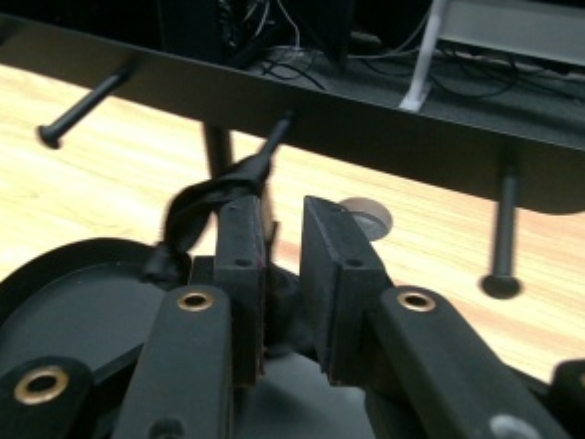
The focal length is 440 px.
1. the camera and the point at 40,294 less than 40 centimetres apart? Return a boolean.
True
